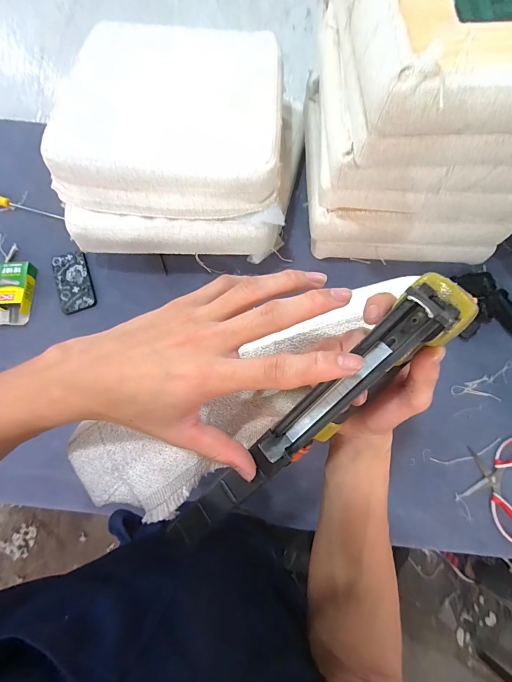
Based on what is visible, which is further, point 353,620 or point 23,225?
point 23,225

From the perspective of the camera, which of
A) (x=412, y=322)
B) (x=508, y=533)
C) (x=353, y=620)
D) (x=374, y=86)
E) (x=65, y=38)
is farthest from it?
(x=65, y=38)

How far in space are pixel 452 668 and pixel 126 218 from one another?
181.9 cm

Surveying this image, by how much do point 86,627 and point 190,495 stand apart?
10.7 centimetres

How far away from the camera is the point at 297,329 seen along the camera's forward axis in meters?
0.328

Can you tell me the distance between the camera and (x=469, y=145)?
51.4 centimetres

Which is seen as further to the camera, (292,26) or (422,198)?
(292,26)

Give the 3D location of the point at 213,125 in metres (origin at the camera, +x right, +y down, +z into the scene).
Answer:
(-0.087, -0.445, 0.688)

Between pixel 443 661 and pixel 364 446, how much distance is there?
151.8 centimetres

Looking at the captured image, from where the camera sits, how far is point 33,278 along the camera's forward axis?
804 millimetres

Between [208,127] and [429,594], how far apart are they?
172.0 centimetres

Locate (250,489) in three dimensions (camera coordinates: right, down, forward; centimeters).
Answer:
(-0.4, 11.8, 26.4)

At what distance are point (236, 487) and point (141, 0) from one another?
199.3 centimetres

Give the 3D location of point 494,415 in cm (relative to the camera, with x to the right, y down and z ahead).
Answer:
(53.5, 16.7, 74.9)

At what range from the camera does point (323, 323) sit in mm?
336

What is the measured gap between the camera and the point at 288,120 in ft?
2.935

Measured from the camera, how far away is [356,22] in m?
0.481

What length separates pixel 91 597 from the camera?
263 mm

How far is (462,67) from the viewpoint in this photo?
16.03 inches

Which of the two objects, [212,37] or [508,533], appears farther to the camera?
[212,37]

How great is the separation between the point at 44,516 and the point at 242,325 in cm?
154.9

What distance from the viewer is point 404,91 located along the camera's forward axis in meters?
0.397

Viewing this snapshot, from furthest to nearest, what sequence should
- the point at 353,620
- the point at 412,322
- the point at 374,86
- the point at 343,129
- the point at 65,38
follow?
the point at 65,38 → the point at 343,129 → the point at 374,86 → the point at 353,620 → the point at 412,322
